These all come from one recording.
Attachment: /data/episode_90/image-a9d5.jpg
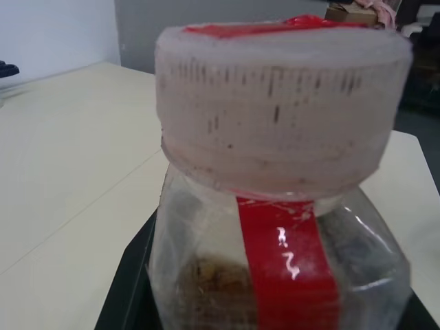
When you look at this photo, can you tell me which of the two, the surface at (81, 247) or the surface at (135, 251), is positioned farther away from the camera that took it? surface at (81, 247)
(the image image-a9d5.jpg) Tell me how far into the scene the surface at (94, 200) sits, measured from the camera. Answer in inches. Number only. 12.7
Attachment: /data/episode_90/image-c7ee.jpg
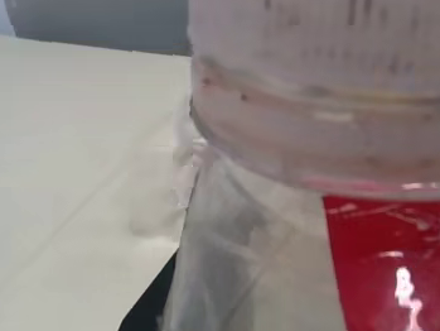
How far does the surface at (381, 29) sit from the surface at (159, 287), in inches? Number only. 1.9
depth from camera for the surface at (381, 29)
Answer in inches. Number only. 2.5
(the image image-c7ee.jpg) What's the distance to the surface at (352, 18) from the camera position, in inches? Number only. 2.6
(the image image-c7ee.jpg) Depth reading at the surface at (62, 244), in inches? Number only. 15.3
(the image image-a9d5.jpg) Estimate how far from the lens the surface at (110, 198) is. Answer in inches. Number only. 12.9
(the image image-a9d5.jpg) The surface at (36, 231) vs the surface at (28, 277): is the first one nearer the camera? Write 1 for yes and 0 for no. 0
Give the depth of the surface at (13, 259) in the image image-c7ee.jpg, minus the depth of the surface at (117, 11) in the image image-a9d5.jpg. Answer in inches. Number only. -15.2
